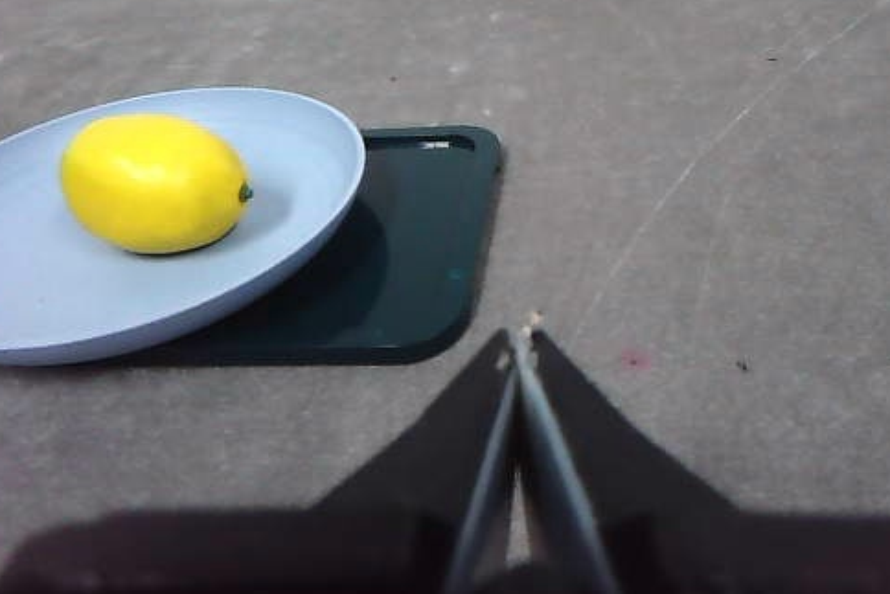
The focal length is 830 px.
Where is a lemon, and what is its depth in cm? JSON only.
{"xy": [155, 182], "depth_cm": 32.3}
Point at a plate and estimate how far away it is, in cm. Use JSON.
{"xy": [19, 285], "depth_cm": 34.0}
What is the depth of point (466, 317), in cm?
31.2
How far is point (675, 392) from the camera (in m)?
0.28
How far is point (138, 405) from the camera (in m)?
0.29
